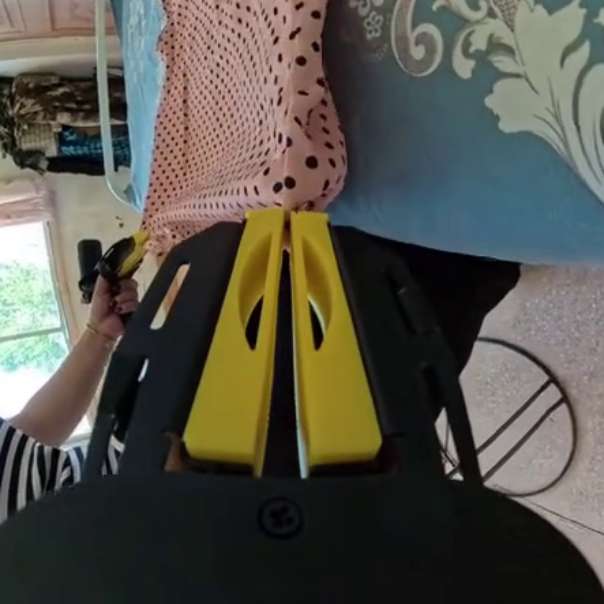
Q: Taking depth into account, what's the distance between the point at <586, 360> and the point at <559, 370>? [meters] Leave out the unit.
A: 0.06
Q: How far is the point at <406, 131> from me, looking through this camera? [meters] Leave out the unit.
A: 0.20
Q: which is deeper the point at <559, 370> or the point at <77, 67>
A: point at <77, 67>
